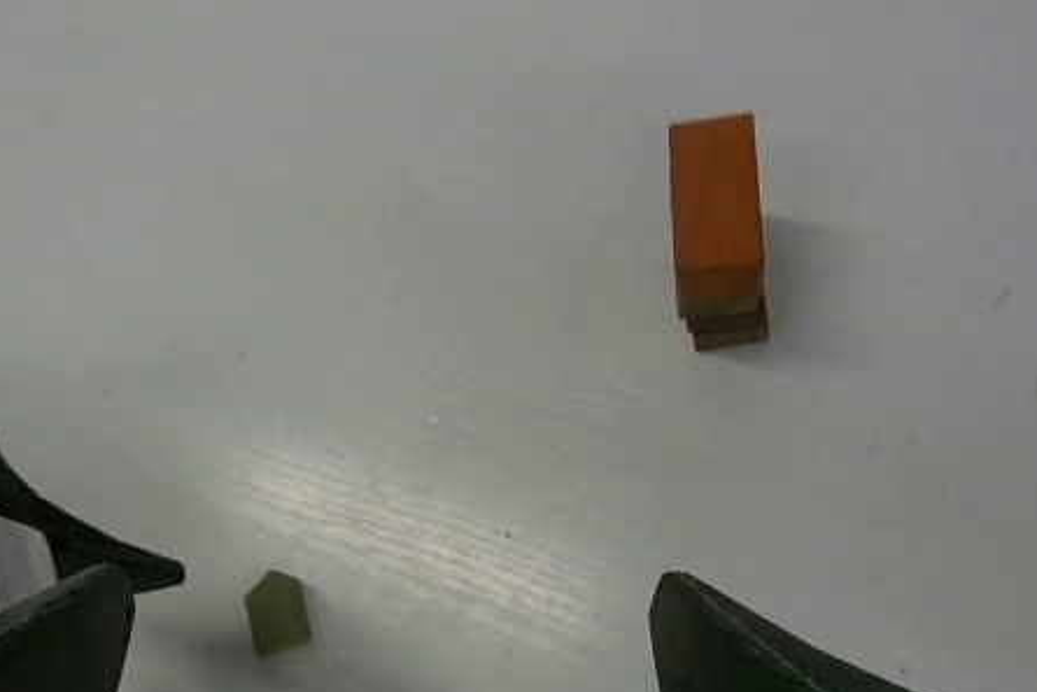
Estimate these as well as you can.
**teleop here, will the wood block tower fit between the pads at 10 millimetres open? Format: JSON**
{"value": false}

**Determine the length of the wood block tower. (in millimetres) No need to be exact. Format: JSON**
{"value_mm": 89}

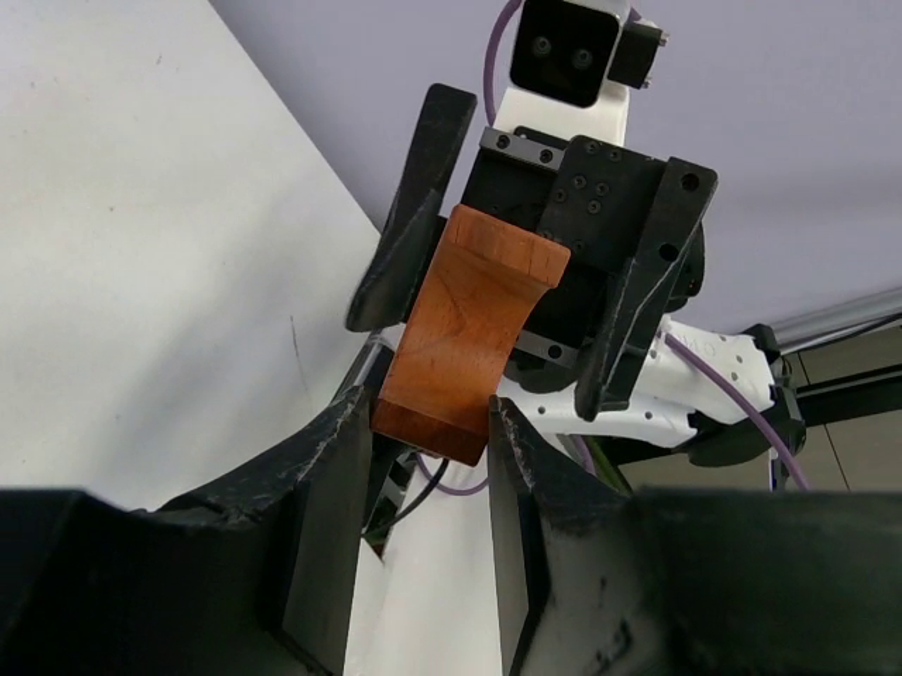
**teleop here, will the block fit between the pads at 10 millimetres open? Format: JSON**
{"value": false}

**Determine the length of the block. (in millimetres) No need to be exact. Format: JSON**
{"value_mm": 62}

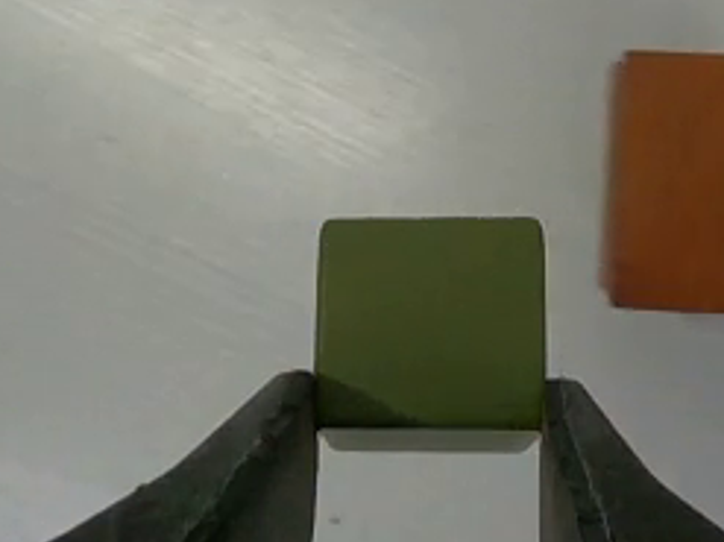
**teleop here, will the olive green block at x=432, y=320 fit between the pads at 50 millimetres open? Format: JSON**
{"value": true}

